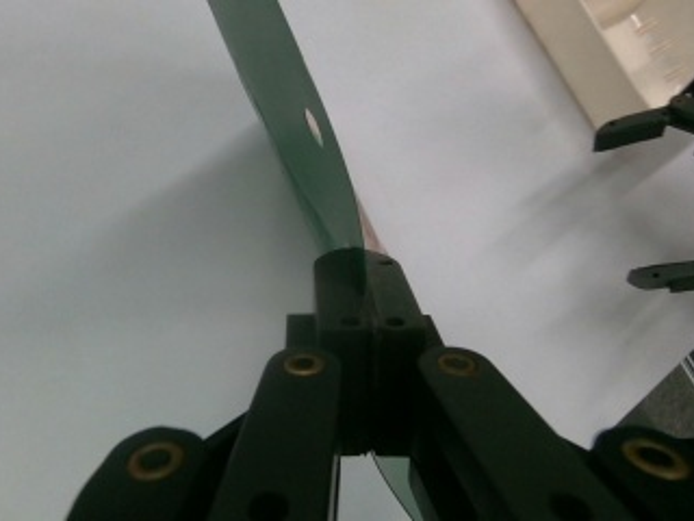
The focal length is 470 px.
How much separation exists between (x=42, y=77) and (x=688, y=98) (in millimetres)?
380

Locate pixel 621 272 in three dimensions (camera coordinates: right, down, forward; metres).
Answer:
(0.210, 0.009, 0.380)

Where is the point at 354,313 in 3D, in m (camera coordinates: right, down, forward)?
(0.001, 0.010, 0.088)

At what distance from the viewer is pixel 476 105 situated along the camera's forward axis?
0.361 metres

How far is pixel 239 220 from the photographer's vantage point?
26.8 centimetres

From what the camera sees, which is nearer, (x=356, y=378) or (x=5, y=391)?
(x=356, y=378)

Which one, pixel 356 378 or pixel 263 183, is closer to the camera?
pixel 356 378

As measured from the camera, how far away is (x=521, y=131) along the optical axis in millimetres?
373

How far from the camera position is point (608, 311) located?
365 millimetres

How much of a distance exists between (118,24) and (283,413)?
0.944ft

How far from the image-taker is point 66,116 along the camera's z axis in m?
0.243

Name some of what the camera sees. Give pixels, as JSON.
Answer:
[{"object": "pouch", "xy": [298, 142]}]

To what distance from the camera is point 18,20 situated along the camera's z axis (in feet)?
0.799

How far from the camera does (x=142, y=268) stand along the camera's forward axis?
0.792 feet

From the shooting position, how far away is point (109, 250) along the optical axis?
23.7 centimetres

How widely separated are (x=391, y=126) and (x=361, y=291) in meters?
0.250

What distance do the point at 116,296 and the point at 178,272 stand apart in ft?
0.112

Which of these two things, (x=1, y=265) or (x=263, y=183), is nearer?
(x=1, y=265)
